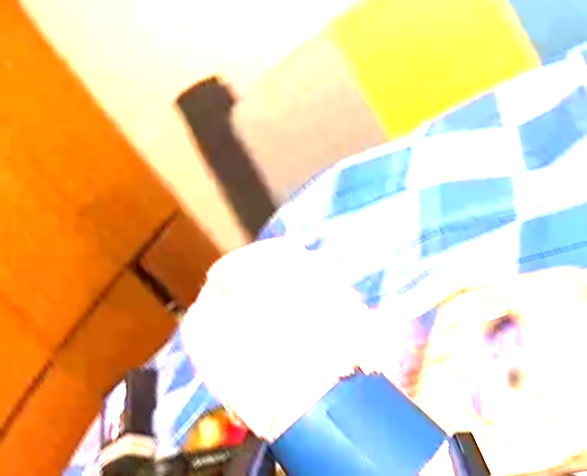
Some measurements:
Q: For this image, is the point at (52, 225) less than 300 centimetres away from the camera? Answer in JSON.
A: {"result": true}
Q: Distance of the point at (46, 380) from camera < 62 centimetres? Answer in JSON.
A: {"result": false}
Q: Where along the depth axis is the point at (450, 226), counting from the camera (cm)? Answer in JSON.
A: {"result_cm": 67.8}
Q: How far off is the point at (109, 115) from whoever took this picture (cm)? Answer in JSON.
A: {"result_cm": 166.7}
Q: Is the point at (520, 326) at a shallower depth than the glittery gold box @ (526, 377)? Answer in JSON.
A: {"result": false}
